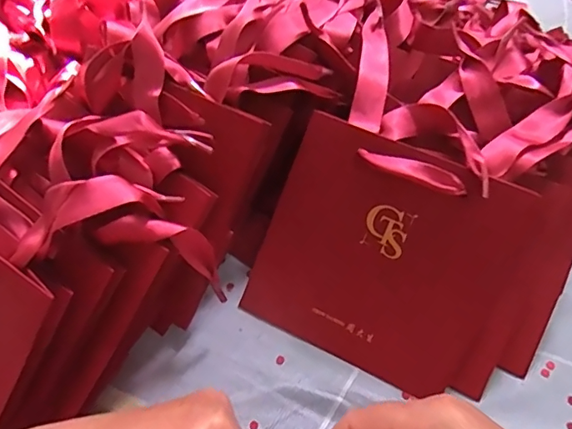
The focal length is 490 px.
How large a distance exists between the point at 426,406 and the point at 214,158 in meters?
0.17

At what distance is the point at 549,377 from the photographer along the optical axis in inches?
12.21

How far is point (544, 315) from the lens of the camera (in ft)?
1.00

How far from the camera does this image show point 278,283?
32.1 centimetres

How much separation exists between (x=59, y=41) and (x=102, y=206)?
21.8cm

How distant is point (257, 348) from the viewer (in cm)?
31.3

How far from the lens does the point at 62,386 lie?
10.19 inches

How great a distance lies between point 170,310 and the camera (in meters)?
0.30

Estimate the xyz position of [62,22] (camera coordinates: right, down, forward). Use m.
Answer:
(-0.171, -0.147, 0.377)

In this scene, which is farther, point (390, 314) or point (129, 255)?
point (390, 314)

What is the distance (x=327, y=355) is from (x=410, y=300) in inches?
2.54

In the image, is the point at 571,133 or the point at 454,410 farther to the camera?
the point at 571,133

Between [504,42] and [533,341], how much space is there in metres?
0.20

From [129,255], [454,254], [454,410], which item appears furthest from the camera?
[454,254]

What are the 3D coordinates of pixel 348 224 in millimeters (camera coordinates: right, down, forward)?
(38, 6, 304)

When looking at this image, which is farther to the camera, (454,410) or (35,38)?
(35,38)

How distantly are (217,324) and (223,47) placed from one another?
0.586 feet

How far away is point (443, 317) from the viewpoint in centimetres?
29.0

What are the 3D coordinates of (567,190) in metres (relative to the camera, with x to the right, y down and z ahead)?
(0.169, -0.014, 0.295)

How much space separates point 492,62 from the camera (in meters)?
0.33

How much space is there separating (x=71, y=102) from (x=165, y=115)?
0.07 metres

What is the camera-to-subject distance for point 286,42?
323mm

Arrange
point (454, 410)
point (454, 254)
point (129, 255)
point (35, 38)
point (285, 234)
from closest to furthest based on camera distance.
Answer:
1. point (454, 410)
2. point (129, 255)
3. point (454, 254)
4. point (285, 234)
5. point (35, 38)
